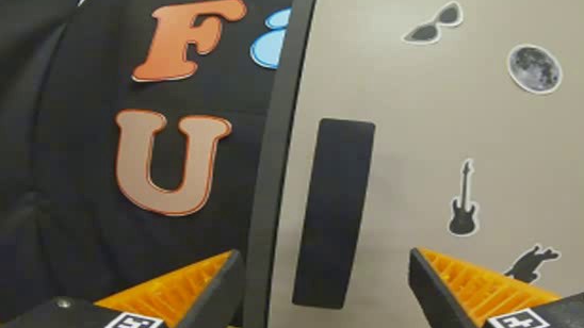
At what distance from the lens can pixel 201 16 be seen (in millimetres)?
821

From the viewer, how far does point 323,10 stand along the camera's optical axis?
23.4 cm

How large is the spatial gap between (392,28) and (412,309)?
0.224 metres

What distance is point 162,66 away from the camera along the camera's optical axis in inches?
31.58

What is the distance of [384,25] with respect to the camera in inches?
8.76

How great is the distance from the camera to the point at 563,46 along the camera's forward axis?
190 millimetres

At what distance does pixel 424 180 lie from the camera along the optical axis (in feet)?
0.661

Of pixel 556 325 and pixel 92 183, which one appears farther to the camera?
pixel 92 183

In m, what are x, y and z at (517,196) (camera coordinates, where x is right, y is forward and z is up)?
(0.147, 0.188, -0.029)

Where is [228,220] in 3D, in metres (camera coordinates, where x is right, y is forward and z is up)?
(-0.150, 0.783, -0.154)

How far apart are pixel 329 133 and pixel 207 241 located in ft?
2.220

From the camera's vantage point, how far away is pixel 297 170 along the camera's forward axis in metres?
0.219

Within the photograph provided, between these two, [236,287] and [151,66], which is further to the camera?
[151,66]

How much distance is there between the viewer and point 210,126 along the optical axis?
0.793 meters

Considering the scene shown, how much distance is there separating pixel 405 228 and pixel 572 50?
0.211 m

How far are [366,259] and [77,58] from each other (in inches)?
38.15

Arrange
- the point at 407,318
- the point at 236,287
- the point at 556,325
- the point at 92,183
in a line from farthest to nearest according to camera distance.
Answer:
the point at 92,183
the point at 407,318
the point at 236,287
the point at 556,325

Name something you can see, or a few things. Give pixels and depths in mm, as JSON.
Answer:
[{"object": "handle", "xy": [334, 213], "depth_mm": 188}, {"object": "door", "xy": [493, 159], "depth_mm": 194}]
